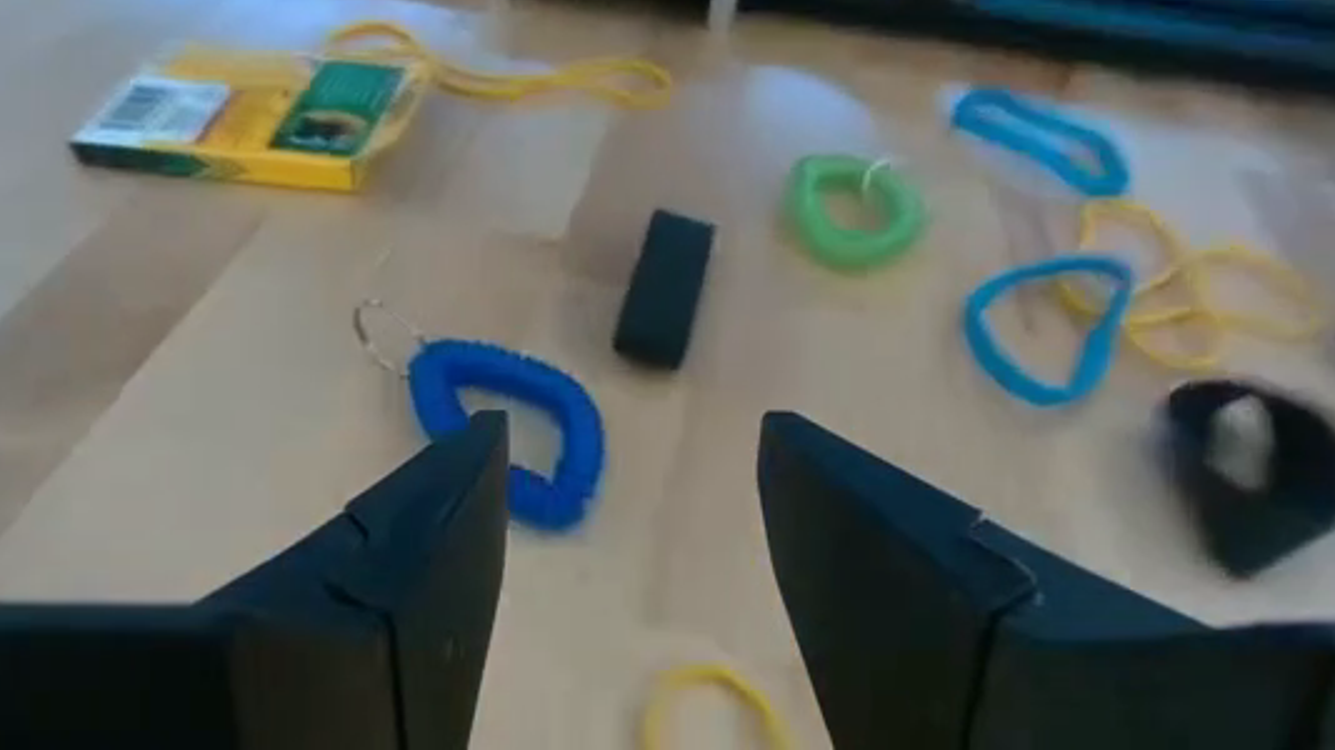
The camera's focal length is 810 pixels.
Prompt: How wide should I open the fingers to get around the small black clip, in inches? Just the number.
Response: 0.8

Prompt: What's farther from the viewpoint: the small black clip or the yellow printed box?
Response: yellow printed box

